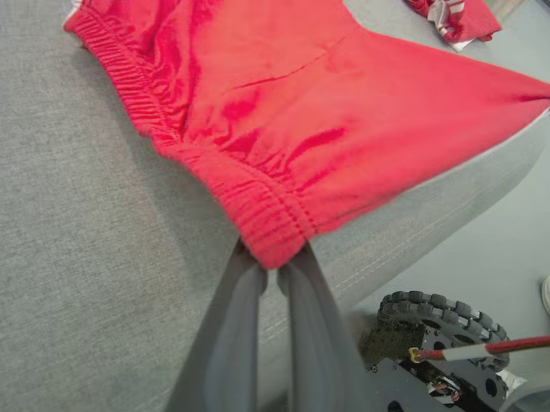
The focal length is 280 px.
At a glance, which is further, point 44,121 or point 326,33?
point 326,33

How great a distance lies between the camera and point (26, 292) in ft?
0.39

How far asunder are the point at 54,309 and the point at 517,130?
1.049ft

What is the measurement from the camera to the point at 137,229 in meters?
0.14

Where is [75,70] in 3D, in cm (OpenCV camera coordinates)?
(-12.0, -8.2, 15.6)

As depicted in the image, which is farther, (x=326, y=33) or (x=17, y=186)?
(x=326, y=33)

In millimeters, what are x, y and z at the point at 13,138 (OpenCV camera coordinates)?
(-135, -35, 132)

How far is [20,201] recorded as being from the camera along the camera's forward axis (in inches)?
4.95

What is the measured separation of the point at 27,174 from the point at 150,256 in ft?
0.24

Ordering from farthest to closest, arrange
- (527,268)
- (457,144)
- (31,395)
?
(527,268) > (457,144) > (31,395)

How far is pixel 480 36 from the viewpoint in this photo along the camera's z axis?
0.45m

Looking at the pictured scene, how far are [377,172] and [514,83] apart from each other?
0.567 ft

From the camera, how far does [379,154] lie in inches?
7.31

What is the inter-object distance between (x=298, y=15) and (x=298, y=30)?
0.69 inches

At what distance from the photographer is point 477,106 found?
0.729 feet

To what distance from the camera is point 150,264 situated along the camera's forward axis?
0.473 ft

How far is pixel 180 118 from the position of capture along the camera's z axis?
6.48 inches

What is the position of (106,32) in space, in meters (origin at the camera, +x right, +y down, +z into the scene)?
(-0.103, -0.107, 0.158)

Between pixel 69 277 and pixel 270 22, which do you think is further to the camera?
pixel 270 22

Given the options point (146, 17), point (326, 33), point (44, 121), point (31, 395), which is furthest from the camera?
point (326, 33)

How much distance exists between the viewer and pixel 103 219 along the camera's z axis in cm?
13.9

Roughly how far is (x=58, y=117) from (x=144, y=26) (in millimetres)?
82

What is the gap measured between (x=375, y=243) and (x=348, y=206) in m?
0.07
